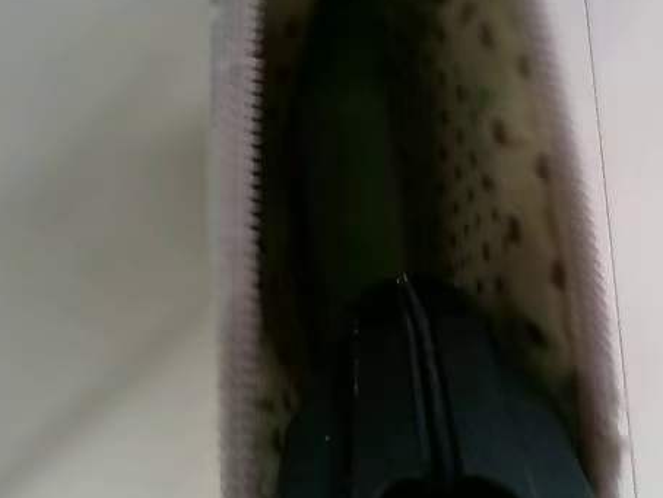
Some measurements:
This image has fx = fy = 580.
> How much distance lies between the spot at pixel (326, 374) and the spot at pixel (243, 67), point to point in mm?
Around 35 mm.
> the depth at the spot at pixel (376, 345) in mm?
Around 69 mm.
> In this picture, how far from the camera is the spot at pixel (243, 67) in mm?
Around 64 mm.
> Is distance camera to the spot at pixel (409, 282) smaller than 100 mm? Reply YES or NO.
YES.
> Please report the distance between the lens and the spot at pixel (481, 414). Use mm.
Around 61 mm.
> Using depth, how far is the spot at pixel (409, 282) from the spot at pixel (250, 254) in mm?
Around 25 mm.
